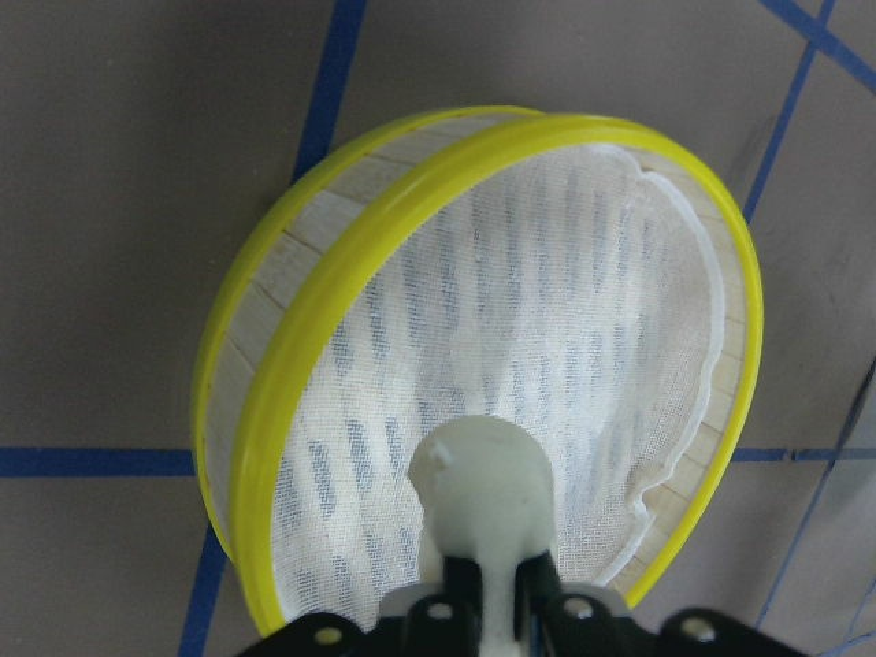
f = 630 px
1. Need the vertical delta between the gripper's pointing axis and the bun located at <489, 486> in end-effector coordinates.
Just 2.3 cm up.
